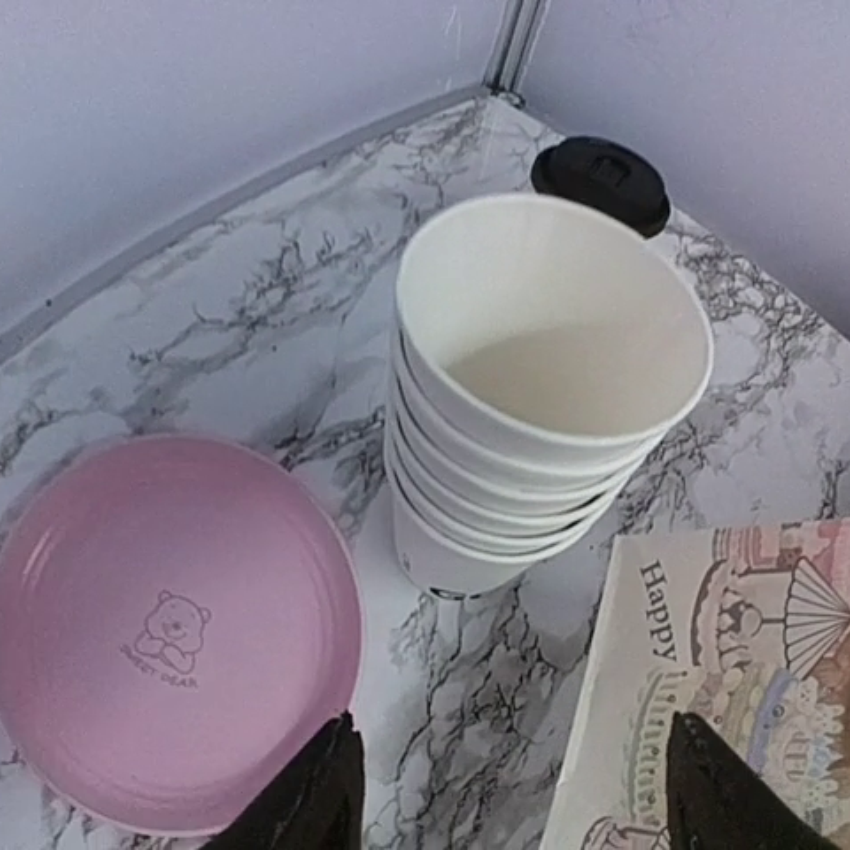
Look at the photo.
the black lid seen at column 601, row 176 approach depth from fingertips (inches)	12
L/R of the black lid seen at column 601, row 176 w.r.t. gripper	right
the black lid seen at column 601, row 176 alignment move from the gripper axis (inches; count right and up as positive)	[2, 4]
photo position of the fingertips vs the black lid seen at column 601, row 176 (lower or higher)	lower
